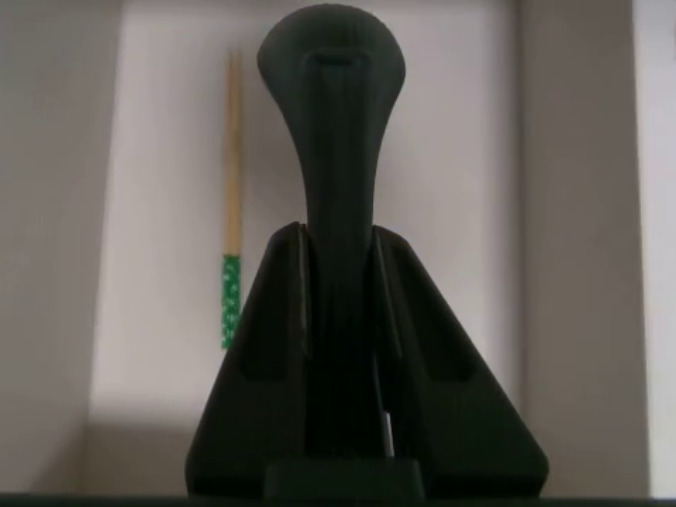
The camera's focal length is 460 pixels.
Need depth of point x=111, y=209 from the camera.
Estimated at 348 millimeters.
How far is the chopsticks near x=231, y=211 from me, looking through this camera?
The depth is 352 millimeters.
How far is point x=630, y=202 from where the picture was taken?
218 millimeters.
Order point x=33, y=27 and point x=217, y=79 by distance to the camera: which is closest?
It's point x=33, y=27.
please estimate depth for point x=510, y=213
Estimated at 346 millimeters.
